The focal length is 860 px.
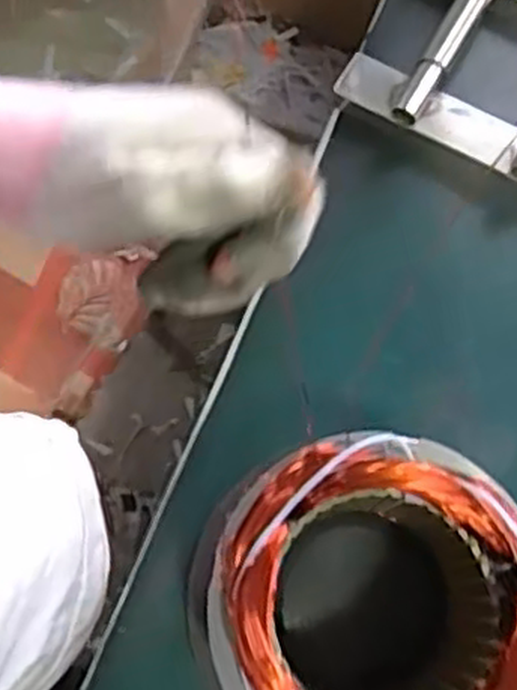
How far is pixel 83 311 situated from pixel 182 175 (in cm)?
55.9

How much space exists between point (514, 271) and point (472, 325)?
0.050m

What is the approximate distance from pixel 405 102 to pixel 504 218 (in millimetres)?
109

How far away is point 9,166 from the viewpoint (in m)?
0.258

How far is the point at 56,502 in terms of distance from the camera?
583mm

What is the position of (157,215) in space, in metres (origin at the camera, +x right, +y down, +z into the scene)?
(-0.031, -0.039, 0.258)

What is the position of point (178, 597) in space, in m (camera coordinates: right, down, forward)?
(-0.049, 0.151, 0.535)

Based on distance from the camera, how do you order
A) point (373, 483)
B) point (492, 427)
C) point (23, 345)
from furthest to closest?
point (23, 345) > point (492, 427) > point (373, 483)

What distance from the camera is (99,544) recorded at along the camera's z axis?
619 mm

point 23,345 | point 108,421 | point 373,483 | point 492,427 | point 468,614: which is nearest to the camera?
point 373,483

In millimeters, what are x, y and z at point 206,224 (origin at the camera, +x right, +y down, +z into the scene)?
(-16, -37, 260)

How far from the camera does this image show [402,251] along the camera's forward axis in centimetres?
61.1

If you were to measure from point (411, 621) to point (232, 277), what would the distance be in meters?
0.302

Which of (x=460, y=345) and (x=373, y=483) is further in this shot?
(x=460, y=345)

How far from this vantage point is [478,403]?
0.578 meters

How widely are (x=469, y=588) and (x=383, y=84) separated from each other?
0.341 m

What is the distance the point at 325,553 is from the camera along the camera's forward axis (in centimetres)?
53.9

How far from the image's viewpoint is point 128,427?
1.238 m

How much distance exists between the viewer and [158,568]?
545 mm

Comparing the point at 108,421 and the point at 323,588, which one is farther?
the point at 108,421

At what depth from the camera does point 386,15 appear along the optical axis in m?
0.695

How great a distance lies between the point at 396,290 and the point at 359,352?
2.08 inches

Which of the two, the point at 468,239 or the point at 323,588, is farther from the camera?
the point at 468,239
